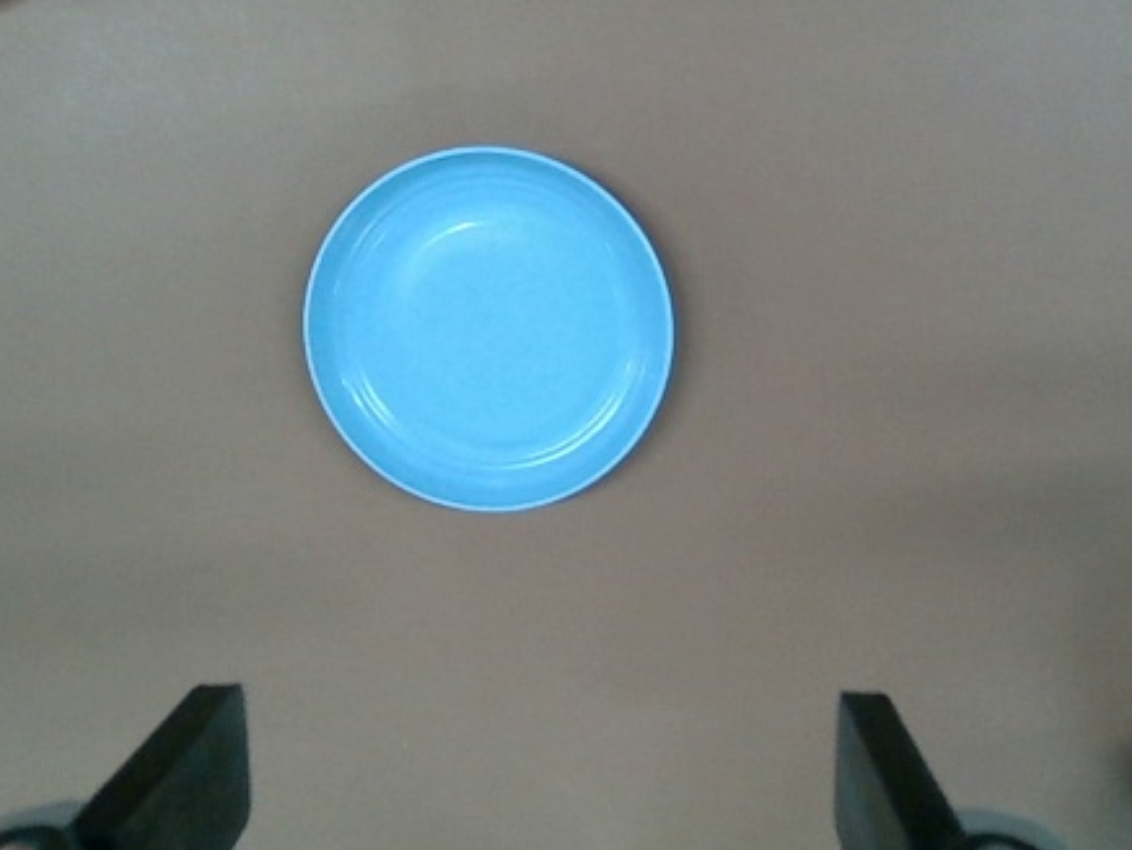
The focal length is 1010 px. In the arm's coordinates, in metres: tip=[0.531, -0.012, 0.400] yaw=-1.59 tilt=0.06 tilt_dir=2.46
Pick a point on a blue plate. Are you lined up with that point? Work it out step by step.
Blue plate: at (485, 325)
Spot straight below the gripper: (617, 342)
Gap right in the picture ≈ -0.073 m
Gap up in the picture ≈ 0.011 m
Picture right, in the arm's axes = (cos(yaw), sin(yaw)) = (cos(-1.59), sin(-1.59)) = (-0.019, -1.000)
Picture up, in the arm's axes = (-sin(yaw), cos(yaw)) = (1.000, -0.019)
Move = gap right · picture right + gap up · picture up = -0.073 · (-0.019, -1.000) + 0.011 · (1.000, -0.019) = (0.012, 0.073) m
New position = tip + move = (0.531, -0.012) + (0.012, 0.073) = (0.543, 0.061) m
Length of the move = √(0.012² + 0.073²) = 0.074 m
Lined up (within 0.02 m)? 0.074 ≥ 0.02, so no
